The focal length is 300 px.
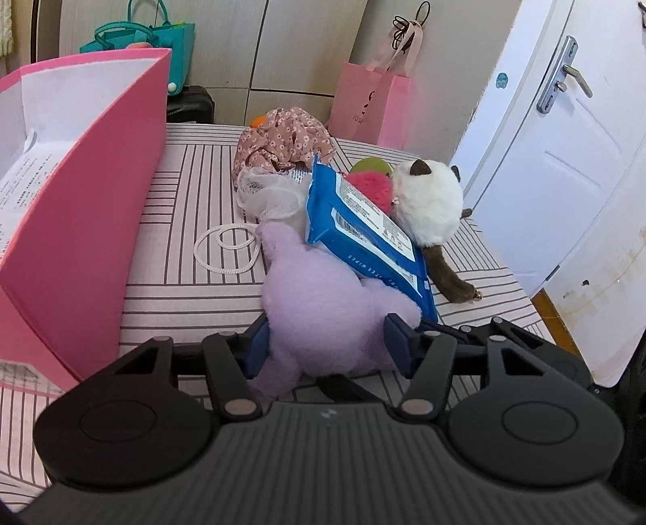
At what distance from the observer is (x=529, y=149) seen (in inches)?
23.63

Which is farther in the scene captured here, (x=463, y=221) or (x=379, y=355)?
(x=463, y=221)

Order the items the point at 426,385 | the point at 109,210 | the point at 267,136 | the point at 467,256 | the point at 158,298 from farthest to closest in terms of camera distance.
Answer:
the point at 467,256 > the point at 267,136 > the point at 158,298 > the point at 109,210 > the point at 426,385

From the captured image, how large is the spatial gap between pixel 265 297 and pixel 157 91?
0.655 feet

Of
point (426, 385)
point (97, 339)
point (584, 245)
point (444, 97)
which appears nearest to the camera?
point (426, 385)

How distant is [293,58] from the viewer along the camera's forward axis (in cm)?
89.9

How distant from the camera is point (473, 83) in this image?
0.507 meters

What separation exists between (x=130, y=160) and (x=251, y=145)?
0.128 metres

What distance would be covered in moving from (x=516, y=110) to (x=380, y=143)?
349 mm

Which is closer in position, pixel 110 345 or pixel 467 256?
pixel 110 345

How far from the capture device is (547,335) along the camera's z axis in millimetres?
244

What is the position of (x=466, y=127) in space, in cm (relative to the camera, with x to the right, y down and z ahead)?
(29.3, -25.5, 54.5)

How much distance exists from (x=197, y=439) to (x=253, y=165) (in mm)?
235

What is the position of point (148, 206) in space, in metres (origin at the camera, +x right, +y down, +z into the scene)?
(-0.150, -0.036, 0.220)

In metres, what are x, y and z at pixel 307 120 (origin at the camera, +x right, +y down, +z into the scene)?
(-0.020, -0.132, 0.288)

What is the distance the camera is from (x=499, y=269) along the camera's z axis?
0.300 m

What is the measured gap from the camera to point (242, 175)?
0.228 m

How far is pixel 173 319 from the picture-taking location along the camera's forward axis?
162 millimetres

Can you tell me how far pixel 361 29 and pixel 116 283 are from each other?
1157mm

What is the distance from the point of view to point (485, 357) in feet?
0.286

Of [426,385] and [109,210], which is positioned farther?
[109,210]

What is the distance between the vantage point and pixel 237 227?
23.2 centimetres

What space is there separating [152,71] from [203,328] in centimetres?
18.8
